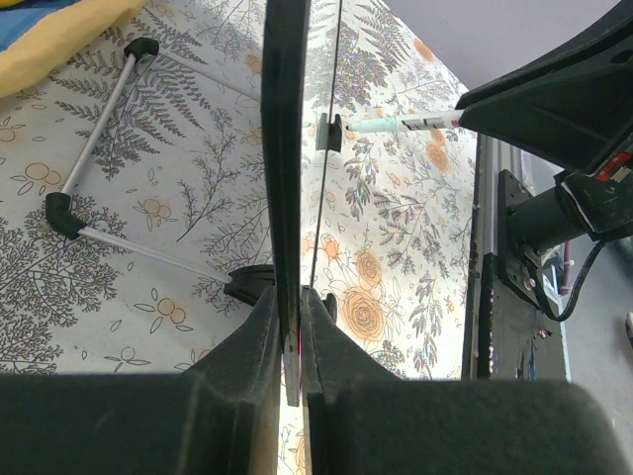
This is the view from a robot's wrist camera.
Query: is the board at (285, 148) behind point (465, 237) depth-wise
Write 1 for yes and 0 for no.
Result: 0
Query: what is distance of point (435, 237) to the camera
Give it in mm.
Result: That's 418 millimetres.
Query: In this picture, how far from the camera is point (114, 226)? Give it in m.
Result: That's 0.225 metres.
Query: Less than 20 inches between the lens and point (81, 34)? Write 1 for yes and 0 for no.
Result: 1
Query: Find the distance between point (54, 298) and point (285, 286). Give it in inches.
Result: I'd say 6.0 inches.
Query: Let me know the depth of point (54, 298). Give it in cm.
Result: It's 19.2 centimetres away.
